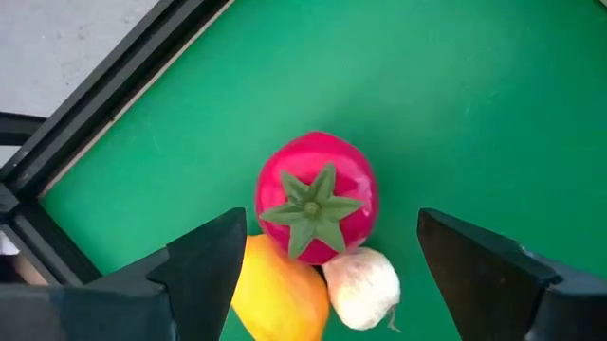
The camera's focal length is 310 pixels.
1. distance from camera to the garlic bulb at (363,286)?
About 0.167 metres.
2. Estimate the camera's range to the lemon at (280,290).
Estimated at 0.166 metres.
3. Is the point at (283,308) nearer to the camera than the point at (129,90), or the other way round?
The nearer one is the point at (283,308).
4. Could you estimate how far the point at (507,45) is from the camera?
That's 0.184 metres.
